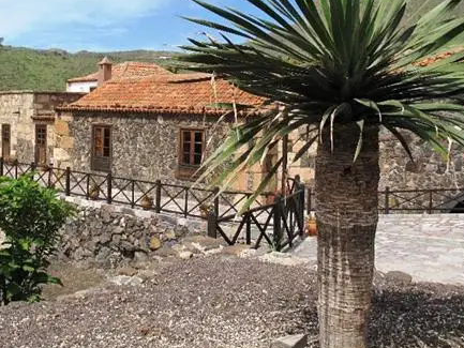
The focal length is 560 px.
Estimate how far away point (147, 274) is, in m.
7.812
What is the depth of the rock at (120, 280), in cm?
769.7
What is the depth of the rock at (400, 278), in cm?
732.4
